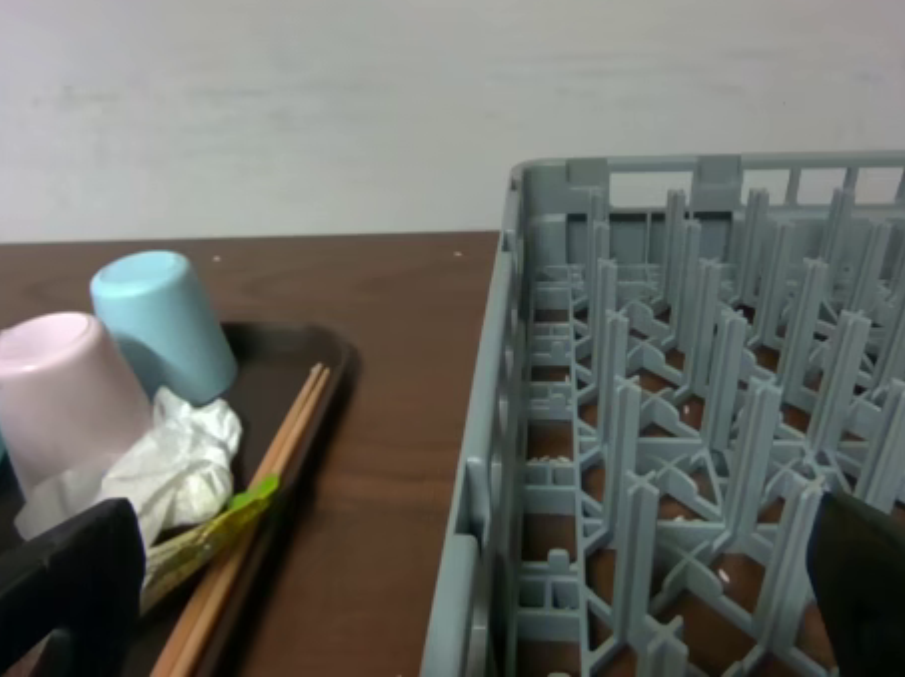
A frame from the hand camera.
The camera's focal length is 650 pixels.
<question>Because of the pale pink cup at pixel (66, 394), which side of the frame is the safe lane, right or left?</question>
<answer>Right</answer>
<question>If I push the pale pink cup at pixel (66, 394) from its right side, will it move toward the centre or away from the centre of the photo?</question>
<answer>Away from the centre</answer>
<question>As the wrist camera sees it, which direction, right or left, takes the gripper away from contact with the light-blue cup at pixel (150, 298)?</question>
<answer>Right</answer>
